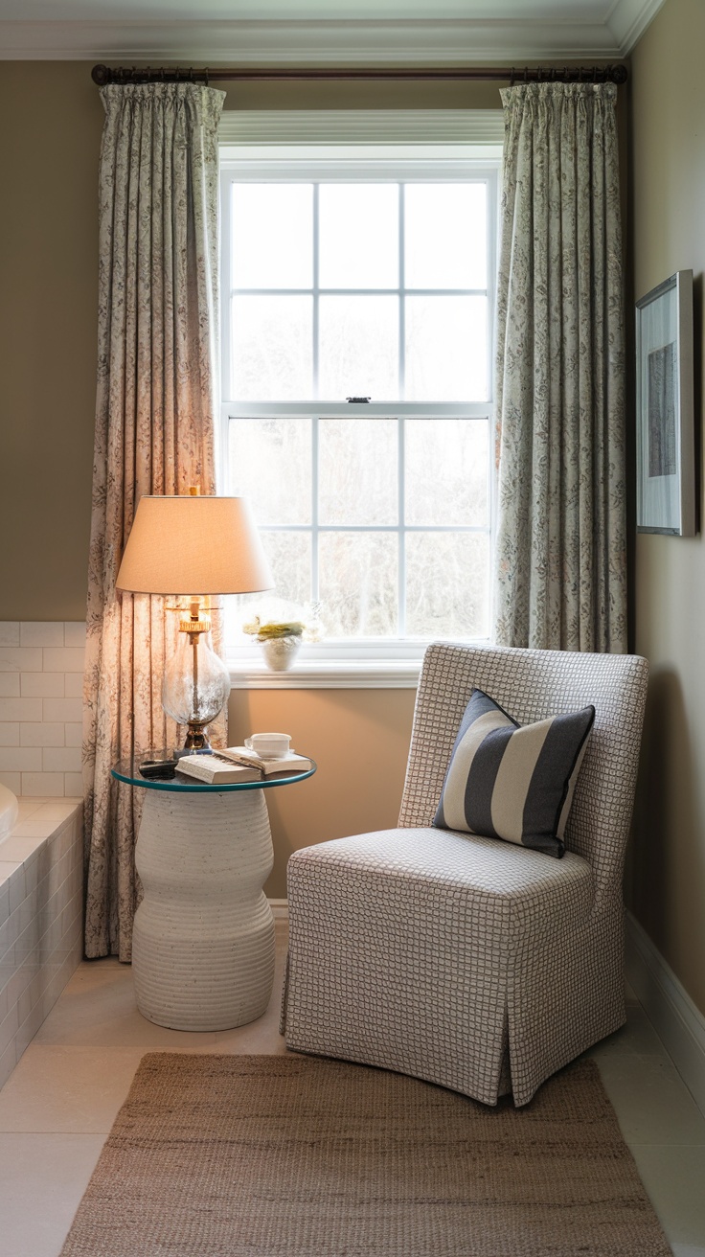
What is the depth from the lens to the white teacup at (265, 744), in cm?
281.6
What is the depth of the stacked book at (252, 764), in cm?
269.9
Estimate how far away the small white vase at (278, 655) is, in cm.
326.8
